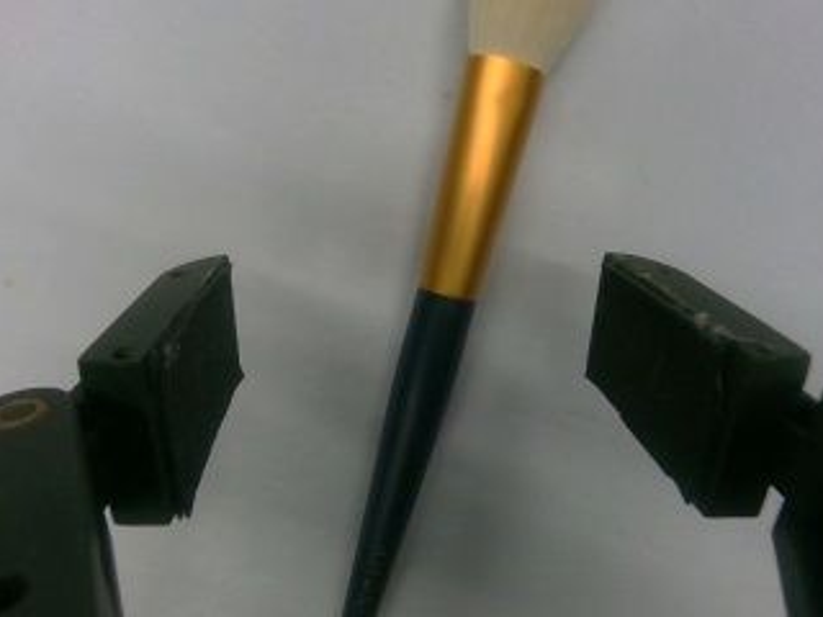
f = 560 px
A scan reads the image's pixels row by row starting from the bottom. Which does it reach first, the gold ferrule at (502,83) or the brush handle at (441,314)?
A. the brush handle
B. the gold ferrule
A. the brush handle

Using the usual image convention with the origin at the top-left corner, which has a smaller row index: the gold ferrule at (502,83) or the brush handle at (441,314)?
A. the brush handle
B. the gold ferrule
B. the gold ferrule

